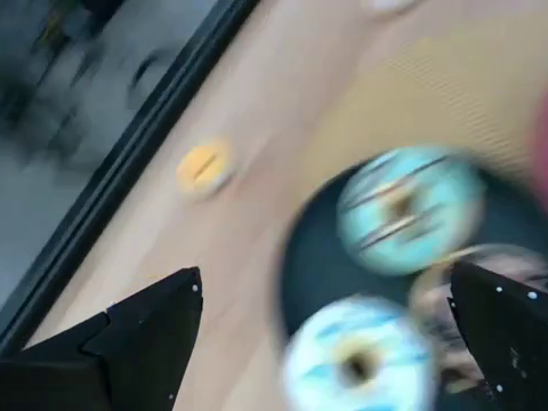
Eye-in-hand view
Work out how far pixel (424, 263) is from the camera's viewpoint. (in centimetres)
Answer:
22.4 centimetres.
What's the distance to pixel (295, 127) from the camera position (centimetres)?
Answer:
34.9 centimetres.
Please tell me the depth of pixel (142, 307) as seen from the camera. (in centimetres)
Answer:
7.7 centimetres.
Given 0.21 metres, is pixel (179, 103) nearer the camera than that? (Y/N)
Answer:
N.
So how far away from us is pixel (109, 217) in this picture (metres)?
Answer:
0.383 metres.
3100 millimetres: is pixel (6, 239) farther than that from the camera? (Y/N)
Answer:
N.
